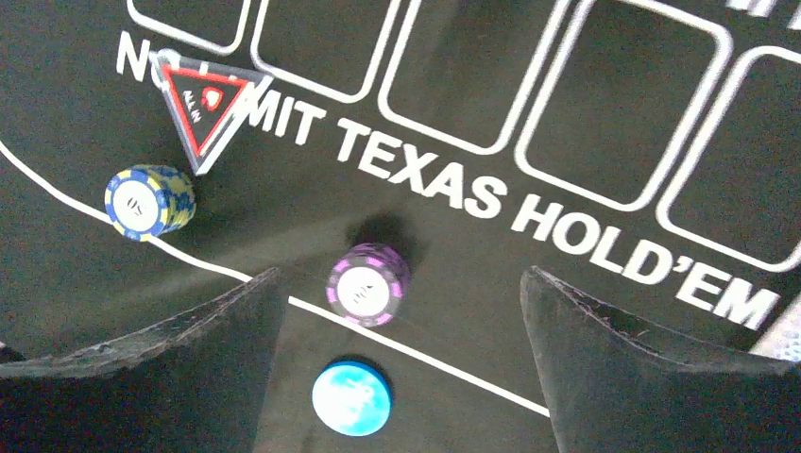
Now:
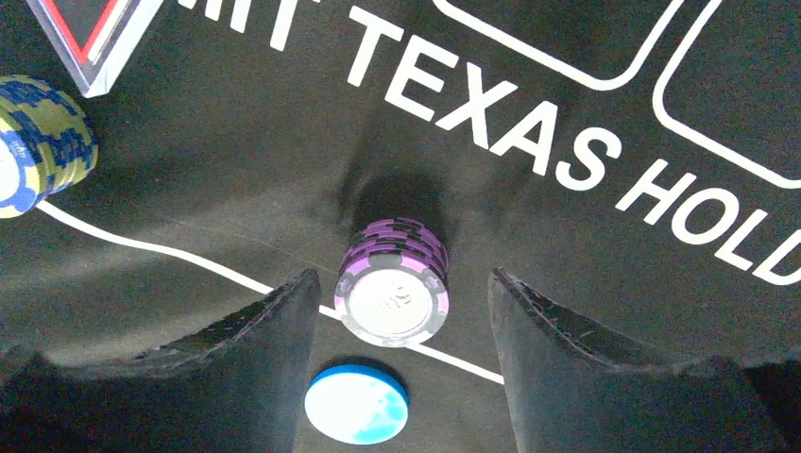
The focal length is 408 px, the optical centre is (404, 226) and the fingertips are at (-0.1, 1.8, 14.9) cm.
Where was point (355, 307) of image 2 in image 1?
[341, 296]
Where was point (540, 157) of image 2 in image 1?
[453, 196]
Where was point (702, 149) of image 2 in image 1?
[558, 187]
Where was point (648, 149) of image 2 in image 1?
[523, 188]
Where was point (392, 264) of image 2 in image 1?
[361, 263]
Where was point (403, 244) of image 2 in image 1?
[371, 253]
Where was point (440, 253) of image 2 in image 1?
[398, 261]
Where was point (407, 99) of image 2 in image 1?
[373, 167]
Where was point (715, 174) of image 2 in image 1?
[572, 203]
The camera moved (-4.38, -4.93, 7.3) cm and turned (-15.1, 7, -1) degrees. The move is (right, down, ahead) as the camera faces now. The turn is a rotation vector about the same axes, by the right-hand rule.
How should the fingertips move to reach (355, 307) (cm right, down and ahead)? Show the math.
Match in image 1: (341, 296)
Lens distortion: small
Without the rotation = (341, 296) rotated by (15.1, -7, 1) degrees = (289, 186)
Disparity in y = 186 - 307 = -121 px
Pixels from centre = 186 - 226 = -40 px
Depth = (focal length · move down - pixels from centre · move ahead) / disparity = (408 · (-4.93) - (-40) · 7.3) / (-121) = (-2011.44 - (-292)) / (-121) = -1719.44 / (-121) = 14.2 cm
Right of the camera = (x - centre x) · depth / focal length = (355 - 404) · 14.2 / 408 = -1.7 cm
Down from the camera = (y - centre y) · depth / focal length = (307 - 226) · 14.2 / 408 = 2.8 cm
Offset = (right, down, depth) - fingertips = (-1.7, 2.8, 14.2) - (-0.1, 1.8, 14.9) = (-1.6, 1.0, -0.7) cm
Between the fingers? yes
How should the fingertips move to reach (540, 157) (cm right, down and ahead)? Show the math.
Match in image 1: (453, 196)
Lens distortion: small
Without the rotation = (453, 196) rotated by (15.1, -7, 1) degrees = (405, 84)
Disparity in x = 405 - 540 = -135 px
Pixels from centre = 405 - 404 = 1 px
Depth = (focal length · move right - pixels from centre · move ahead) / disparity = (408 · (-4.38) - 1 · 7.3) / (-135) = (-1787.04 - 7.3) / (-135) = -1794.34 / (-135) = 13.3 cm
Right of the camera = (x - centre x) · depth / focal length = (540 - 404) · 13.3 / 408 = 4.4 cm
Down from the camera = (y - centre y) · depth / focal length = (157 - 226) · 13.3 / 408 = -2.2 cm
Offset = (right, down, depth) - fingertips = (4.4, -2.2, 13.3) - (-0.1, 1.8, 14.9) = (4.5, -4.0, -1.6) cm
Between the fingers? no
